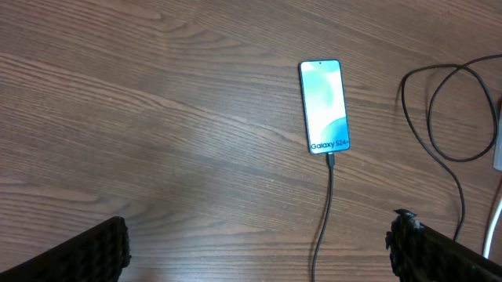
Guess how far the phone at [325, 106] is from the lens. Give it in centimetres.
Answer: 43.0cm.
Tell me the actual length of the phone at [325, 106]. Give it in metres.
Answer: I'd say 0.156m.
